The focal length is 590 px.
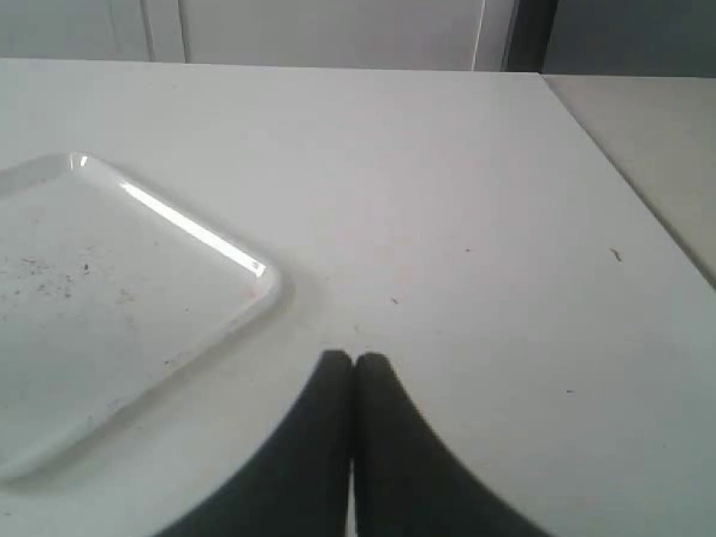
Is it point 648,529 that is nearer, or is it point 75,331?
point 648,529

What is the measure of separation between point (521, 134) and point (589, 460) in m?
0.362

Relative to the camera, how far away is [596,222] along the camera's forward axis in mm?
456

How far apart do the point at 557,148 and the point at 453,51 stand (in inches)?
24.73

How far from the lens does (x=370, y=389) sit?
10.0 centimetres

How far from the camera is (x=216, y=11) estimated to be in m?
1.054

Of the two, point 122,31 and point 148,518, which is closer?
point 148,518

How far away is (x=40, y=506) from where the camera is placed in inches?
10.19

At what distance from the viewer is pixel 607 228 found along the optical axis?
451 mm

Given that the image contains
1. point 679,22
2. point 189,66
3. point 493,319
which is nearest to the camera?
point 493,319

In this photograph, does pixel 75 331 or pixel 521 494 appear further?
pixel 75 331

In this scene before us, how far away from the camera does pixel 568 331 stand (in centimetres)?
36.0

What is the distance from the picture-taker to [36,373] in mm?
314

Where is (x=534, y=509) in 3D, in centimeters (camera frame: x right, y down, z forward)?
(7.8, 10.6, 27.0)

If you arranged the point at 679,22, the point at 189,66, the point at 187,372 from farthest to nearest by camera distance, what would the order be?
the point at 679,22
the point at 189,66
the point at 187,372

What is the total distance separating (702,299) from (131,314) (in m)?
0.358

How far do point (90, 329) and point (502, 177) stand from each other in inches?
13.36

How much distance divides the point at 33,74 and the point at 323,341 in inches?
20.02

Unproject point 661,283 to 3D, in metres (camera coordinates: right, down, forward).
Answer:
(0.202, 0.010, 0.402)

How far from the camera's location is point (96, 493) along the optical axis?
265 millimetres

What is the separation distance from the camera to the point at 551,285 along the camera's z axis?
0.393 meters

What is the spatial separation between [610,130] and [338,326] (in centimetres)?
40.0

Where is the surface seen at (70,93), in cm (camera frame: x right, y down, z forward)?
(-29.3, -17.9, 60.0)
